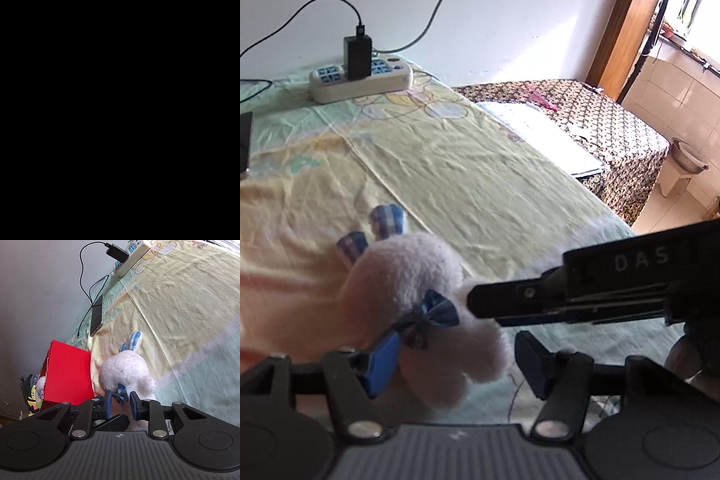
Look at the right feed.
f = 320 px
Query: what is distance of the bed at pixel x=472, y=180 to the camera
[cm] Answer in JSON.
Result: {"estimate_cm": 36.3}
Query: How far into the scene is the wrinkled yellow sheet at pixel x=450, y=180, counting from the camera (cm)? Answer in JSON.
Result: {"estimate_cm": 35.5}
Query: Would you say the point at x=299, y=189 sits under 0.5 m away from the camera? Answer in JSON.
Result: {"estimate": true}
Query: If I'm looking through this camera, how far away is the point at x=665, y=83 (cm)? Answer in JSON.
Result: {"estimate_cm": 201.9}
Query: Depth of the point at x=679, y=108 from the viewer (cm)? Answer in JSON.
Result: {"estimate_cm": 204.9}
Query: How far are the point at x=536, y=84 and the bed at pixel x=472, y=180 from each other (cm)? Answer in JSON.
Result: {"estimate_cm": 81.6}
